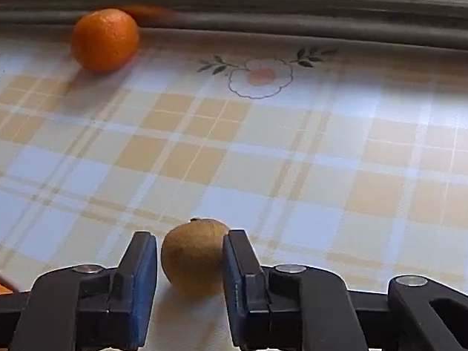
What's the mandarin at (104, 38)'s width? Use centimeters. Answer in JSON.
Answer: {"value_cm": 3.8}
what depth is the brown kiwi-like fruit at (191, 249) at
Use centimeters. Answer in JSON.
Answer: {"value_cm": 16.4}
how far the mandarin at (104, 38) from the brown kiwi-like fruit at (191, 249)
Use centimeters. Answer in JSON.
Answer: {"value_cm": 15.1}
